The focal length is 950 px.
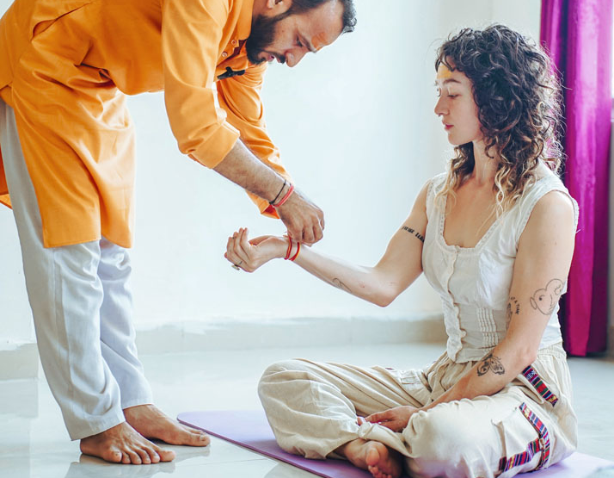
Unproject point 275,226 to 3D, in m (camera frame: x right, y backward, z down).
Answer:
(-0.14, -4.37, -0.06)

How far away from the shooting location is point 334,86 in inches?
174

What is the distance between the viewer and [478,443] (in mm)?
2052

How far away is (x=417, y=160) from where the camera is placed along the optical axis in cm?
464

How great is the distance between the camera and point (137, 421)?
250 centimetres

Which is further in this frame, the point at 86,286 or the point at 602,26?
the point at 602,26

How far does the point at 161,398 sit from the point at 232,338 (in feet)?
3.53

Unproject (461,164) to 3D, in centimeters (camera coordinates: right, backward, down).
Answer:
(40, -246, -19)

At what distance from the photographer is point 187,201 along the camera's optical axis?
4109 millimetres

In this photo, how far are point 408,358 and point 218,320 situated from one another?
2.78 feet

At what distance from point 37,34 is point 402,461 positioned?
1.31 m

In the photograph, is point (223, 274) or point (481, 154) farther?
point (223, 274)

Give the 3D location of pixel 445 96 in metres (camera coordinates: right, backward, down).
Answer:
(0.34, -2.34, -0.35)

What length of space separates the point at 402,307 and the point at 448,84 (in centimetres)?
240

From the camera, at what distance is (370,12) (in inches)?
177

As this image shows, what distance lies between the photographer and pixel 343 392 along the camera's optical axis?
7.85ft

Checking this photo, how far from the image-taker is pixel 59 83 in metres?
2.26

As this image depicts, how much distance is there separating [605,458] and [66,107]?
1625mm

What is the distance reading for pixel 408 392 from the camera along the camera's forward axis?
2417 mm

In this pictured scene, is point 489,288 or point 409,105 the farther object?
point 409,105

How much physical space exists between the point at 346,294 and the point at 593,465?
87.3 inches
